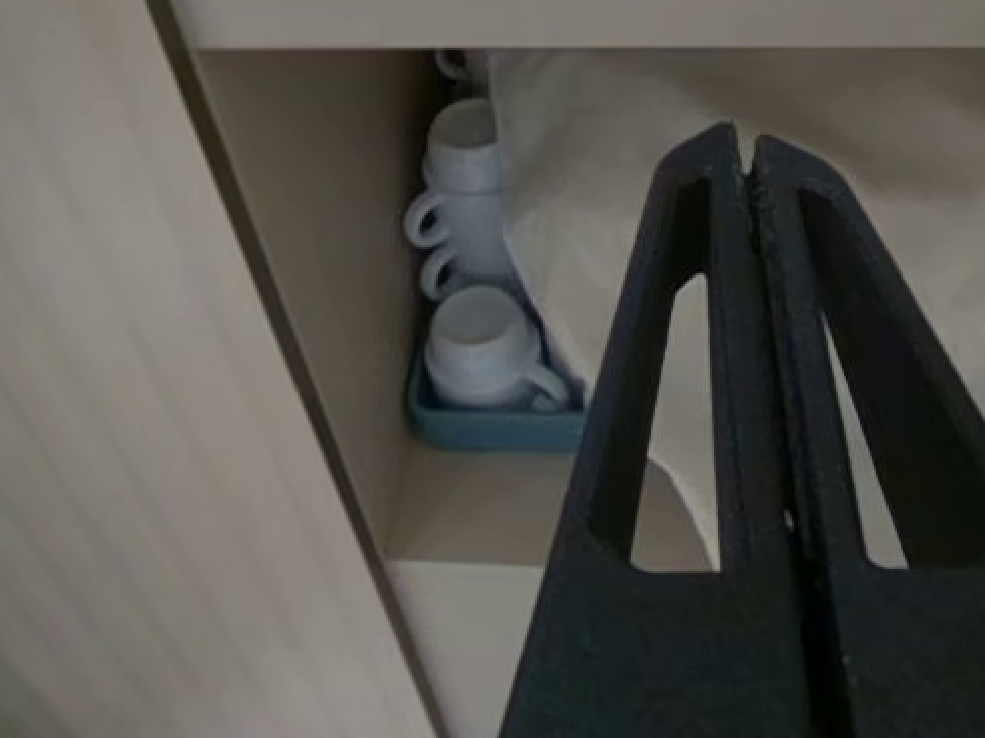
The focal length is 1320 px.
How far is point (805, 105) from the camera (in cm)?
76.9
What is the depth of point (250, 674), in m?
0.886
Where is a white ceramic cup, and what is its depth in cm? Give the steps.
Pixel: (483, 338)
Edges: (497, 409), (500, 291)
Size in pixels = √((500 − 497)² + (409 − 291)²) = 118 px
Real size ≈ 7.5 cm
Distance from the camera = focal length × real size ÷ size in pixels = 1320 × 7.5 ÷ 118 = 83.9 cm
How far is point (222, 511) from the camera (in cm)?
74.1
